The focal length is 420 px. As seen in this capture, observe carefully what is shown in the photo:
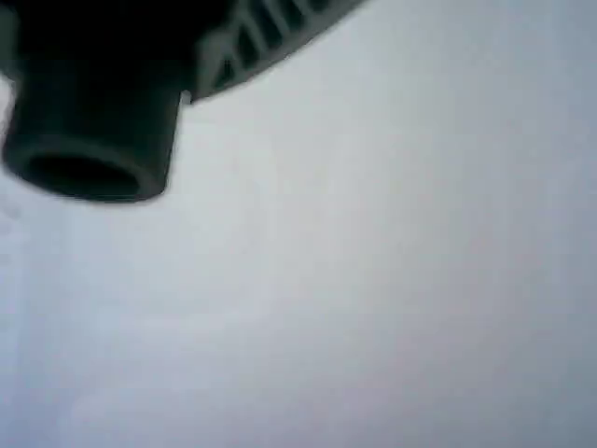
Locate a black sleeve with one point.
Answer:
[93, 141]

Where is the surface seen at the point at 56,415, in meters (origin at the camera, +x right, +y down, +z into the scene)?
(-0.157, 0.132, 0.282)

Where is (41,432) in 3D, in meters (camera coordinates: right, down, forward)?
(-0.168, 0.144, 0.282)

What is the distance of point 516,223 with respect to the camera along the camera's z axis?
0.265 m

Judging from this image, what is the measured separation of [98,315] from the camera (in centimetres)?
27.7

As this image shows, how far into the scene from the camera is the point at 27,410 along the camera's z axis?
282 millimetres

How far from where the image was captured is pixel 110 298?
0.276 meters

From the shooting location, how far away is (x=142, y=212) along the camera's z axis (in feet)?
0.891

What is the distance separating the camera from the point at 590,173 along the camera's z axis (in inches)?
10.30

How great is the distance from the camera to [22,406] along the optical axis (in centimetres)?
28.2

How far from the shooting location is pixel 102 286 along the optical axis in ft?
0.904
